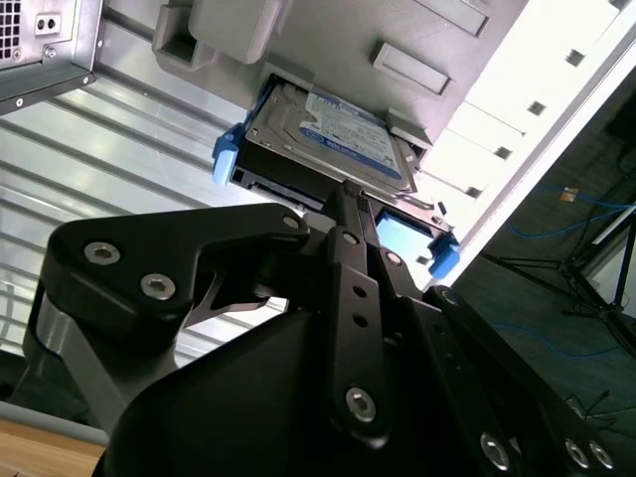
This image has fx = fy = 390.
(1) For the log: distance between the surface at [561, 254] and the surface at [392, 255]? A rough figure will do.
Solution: 141cm
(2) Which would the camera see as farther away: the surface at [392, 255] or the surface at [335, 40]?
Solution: The surface at [335, 40]
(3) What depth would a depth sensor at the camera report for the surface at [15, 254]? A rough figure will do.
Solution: 39cm
